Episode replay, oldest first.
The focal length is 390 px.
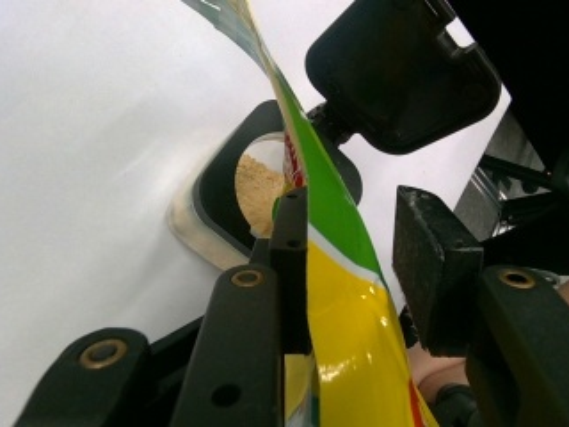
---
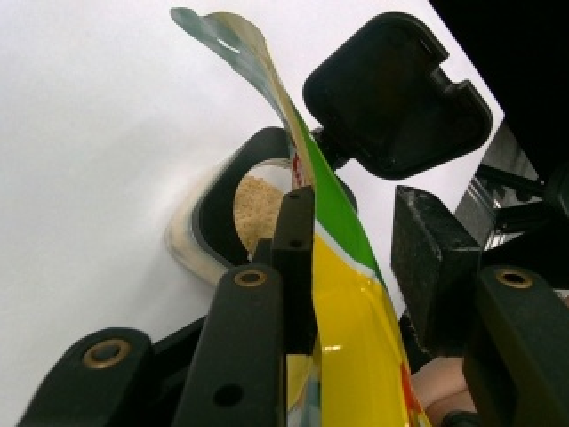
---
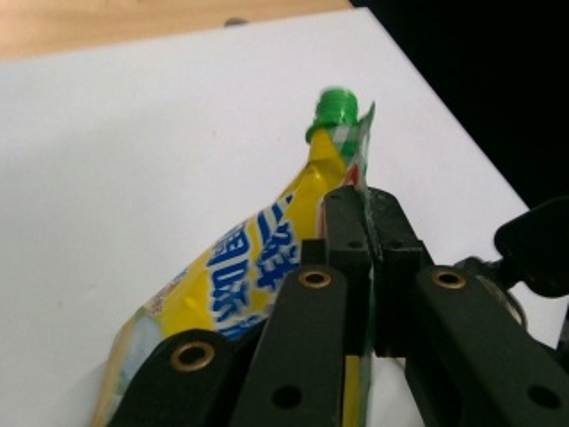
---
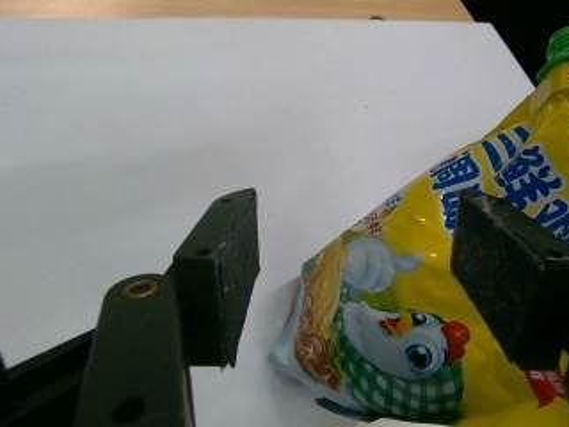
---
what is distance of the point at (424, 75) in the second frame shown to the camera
15.3 cm
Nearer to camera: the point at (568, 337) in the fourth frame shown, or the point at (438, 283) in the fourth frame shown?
the point at (568, 337) in the fourth frame shown
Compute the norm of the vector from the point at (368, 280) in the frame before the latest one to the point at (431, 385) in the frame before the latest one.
2.3 cm
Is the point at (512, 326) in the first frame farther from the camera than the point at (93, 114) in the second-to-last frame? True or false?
false
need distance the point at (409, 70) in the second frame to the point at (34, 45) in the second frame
20.9 cm
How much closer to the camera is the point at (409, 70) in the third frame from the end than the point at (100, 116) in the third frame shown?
13.4 cm
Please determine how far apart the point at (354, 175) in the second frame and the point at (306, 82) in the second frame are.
14.4 cm
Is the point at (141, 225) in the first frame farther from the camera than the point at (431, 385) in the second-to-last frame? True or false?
true
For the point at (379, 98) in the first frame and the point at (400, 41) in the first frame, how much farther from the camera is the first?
2.6 cm
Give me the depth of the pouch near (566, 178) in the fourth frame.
13.2 cm
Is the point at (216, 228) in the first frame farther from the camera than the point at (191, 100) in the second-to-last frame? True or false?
false
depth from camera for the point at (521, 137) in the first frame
138.0 cm
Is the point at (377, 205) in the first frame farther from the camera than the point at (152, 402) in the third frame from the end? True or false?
true
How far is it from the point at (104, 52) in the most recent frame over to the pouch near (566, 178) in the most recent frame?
25.8 cm
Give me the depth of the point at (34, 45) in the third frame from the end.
22.9 cm
